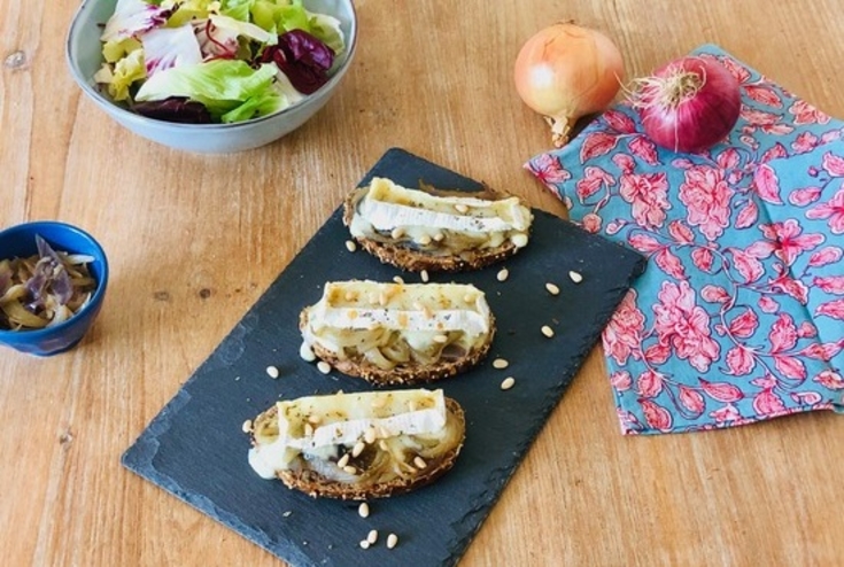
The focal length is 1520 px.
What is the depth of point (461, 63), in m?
1.161
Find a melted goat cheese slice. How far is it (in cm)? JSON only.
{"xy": [346, 424], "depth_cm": 89.9}
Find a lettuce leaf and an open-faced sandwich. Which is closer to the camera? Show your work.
Lettuce leaf: at (219, 88), depth ≈ 103.6 cm
Open-faced sandwich: at (357, 442), depth ≈ 89.7 cm
Comparison: 89.7 < 103.6
Closer to the camera: open-faced sandwich
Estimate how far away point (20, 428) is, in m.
0.940
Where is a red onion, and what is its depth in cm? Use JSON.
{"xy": [688, 103], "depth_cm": 106.3}
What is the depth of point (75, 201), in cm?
105.8
